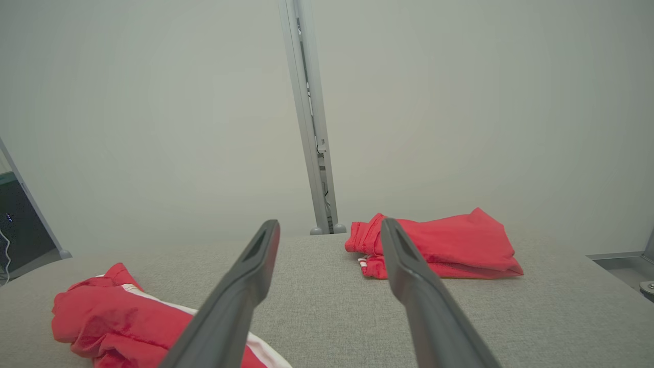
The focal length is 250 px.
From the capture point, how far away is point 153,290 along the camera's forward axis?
0.363m

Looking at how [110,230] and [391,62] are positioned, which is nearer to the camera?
[391,62]

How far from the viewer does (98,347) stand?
23.0cm

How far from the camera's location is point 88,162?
76.0cm

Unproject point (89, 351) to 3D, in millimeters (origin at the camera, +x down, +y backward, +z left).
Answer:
(138, -226, 223)

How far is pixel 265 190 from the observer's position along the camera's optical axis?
2.461 ft

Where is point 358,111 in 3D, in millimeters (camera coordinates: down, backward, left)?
(-243, -654, -85)

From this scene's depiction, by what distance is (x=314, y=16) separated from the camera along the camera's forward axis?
0.581 meters

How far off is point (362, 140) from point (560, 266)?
491 mm

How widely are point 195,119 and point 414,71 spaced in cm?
58.4

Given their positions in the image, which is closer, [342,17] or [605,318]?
[605,318]

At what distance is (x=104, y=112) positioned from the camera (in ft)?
2.286

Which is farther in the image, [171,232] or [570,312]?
[171,232]

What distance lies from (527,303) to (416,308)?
0.915 ft

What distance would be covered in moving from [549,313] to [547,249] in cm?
15.1

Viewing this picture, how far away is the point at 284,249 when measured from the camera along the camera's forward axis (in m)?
0.438

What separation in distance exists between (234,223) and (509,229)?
27.97 inches

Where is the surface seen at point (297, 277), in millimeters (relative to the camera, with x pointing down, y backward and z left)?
(100, -348, 40)

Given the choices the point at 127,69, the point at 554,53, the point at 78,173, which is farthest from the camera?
the point at 78,173

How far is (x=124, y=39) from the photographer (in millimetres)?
621

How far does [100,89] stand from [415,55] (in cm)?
84.1

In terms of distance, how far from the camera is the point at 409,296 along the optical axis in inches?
3.05

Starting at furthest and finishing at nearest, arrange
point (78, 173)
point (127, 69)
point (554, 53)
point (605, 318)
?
1. point (78, 173)
2. point (127, 69)
3. point (554, 53)
4. point (605, 318)
